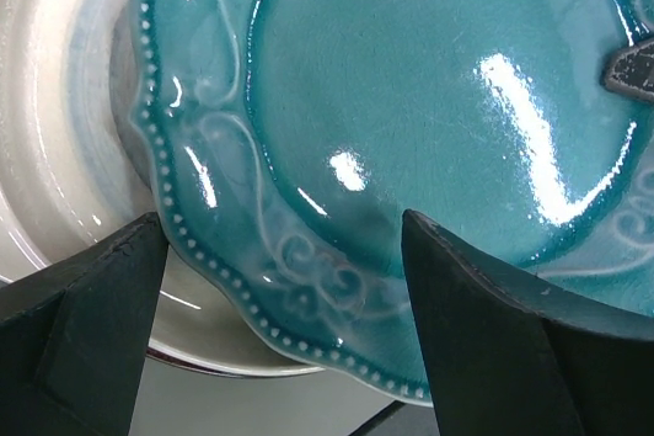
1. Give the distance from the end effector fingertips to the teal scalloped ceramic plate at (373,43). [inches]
2.7 in
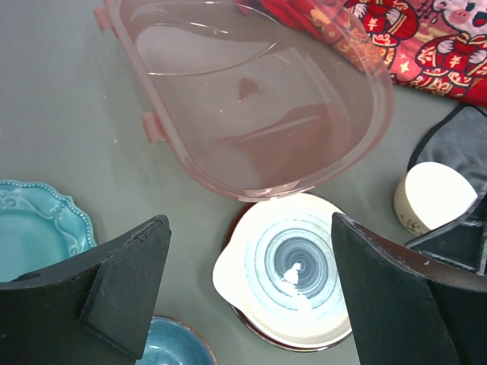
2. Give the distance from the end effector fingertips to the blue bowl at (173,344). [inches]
9.0 in
